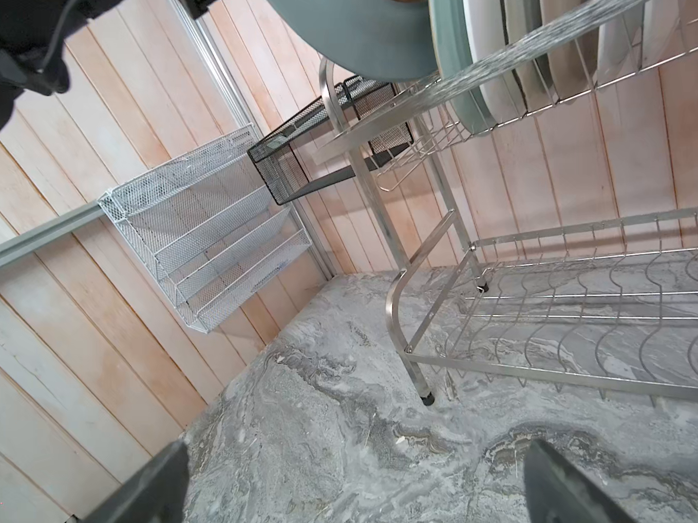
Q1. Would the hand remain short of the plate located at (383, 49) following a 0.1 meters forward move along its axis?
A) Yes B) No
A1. A

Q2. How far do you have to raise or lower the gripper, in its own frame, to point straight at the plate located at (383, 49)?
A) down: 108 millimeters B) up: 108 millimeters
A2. B

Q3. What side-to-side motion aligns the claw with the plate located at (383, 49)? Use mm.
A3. Right: 17 millimeters.

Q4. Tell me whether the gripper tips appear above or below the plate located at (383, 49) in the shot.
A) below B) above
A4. A

